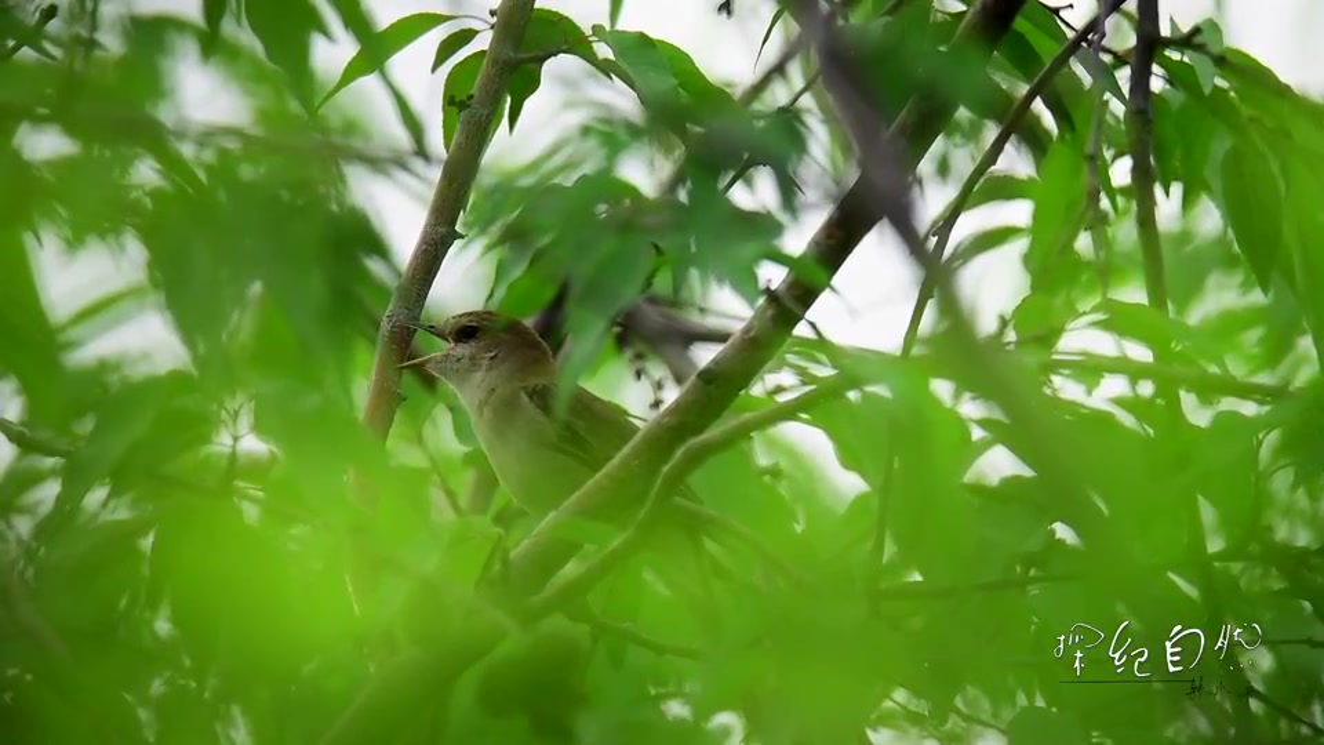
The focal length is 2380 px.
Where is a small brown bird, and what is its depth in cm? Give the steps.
Position in the image: (530, 413)
Edges: (414, 324), (701, 548)
Apparent span = sqrt((701 - 414)^2 + (548 - 324)^2) = 364 px
Physical span: about 10.3 cm
Depth = focal length * physical span / apparent span = 2380 * 10.3 / 364 = 67.3 cm
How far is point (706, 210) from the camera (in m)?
0.36
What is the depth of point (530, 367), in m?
0.71
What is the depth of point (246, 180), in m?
0.35
